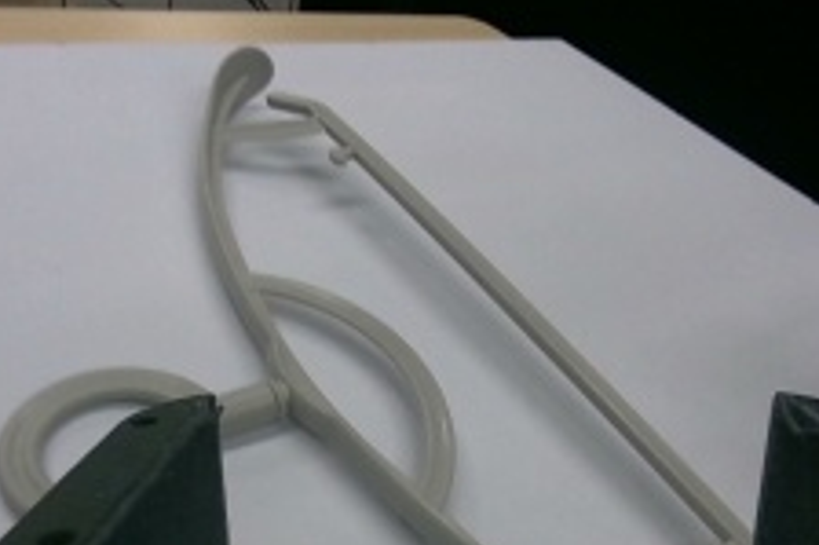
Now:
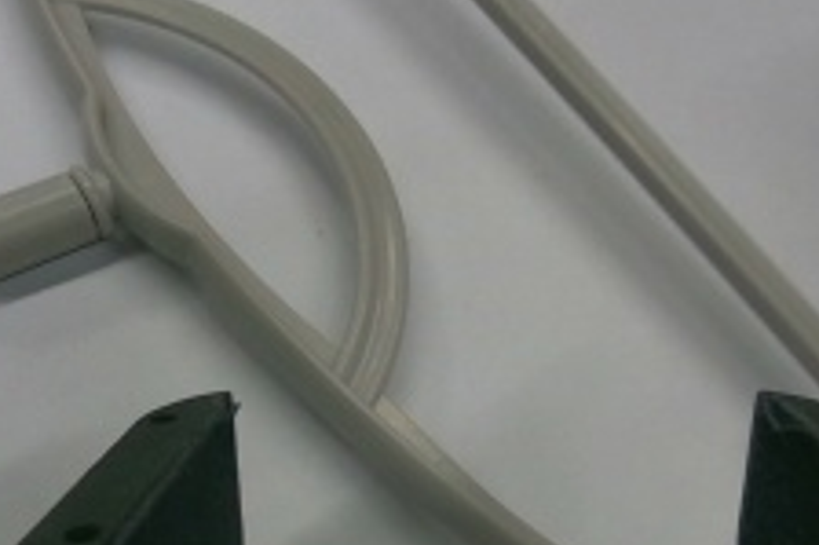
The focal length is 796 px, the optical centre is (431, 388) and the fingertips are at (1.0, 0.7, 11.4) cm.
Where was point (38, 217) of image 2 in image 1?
[248, 404]
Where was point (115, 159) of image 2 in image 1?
[289, 373]
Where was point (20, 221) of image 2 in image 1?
[238, 405]
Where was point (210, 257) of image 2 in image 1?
[343, 431]
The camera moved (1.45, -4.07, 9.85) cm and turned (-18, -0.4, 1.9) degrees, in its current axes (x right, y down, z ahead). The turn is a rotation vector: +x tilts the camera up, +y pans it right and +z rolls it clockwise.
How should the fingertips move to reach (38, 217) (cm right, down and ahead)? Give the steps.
Match in image 1: (248, 404)
Lens distortion: small
Corrected for the turn = (248, 404) rotated by (18, 0.4, -1.9) degrees = (242, 154)
Disparity in x = 242 - 38 = 204 px
Pixels from centre = 242 - 431 = -189 px
Depth = (focal length · move right - pixels from centre · move ahead) / disparity = (796 · 1.45 - (-189) · 9.85) / 204 = (1154.2 - (-1861.65)) / 204 = 3015.85 / 204 = 14.8 cm
Right of the camera = (x - centre x) · depth / focal length = (38 - 431) · 14.8 / 796 = -7.3 cm
Down from the camera = (y - centre y) · depth / focal length = (217 - 388) · 14.8 / 796 = -3.2 cm
Offset = (right, down, depth) - fingertips = (-7.3, -3.2, 14.8) - (1.0, 0.7, 11.4) = (-8.3, -3.9, 3.4) cm
Between the fingers? no
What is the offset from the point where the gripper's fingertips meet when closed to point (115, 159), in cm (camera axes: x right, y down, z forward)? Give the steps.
Match in image 1: (289, 373)
Lens distortion: small
Corrected for the turn = (289, 373) rotated by (18, 0.4, -1.9) degrees = (282, 118)
Disparity in x = 282 - 115 = 167 px
Pixels from centre = 282 - 431 = -149 px
Depth = (focal length · move right - pixels from centre · move ahead) / disparity = (796 · 1.45 - (-149) · 9.85) / 167 = (1154.2 - (-1467.65)) / 167 = 2621.85 / 167 = 15.7 cm
Right of the camera = (x - centre x) · depth / focal length = (115 - 431) · 15.7 / 796 = -6.2 cm
Down from the camera = (y - centre y) · depth / focal length = (159 - 388) · 15.7 / 796 = -4.5 cm
Offset = (right, down, depth) - fingertips = (-6.2, -4.5, 15.7) - (1.0, 0.7, 11.4) = (-7.2, -5.2, 4.3) cm
Between the fingers? no
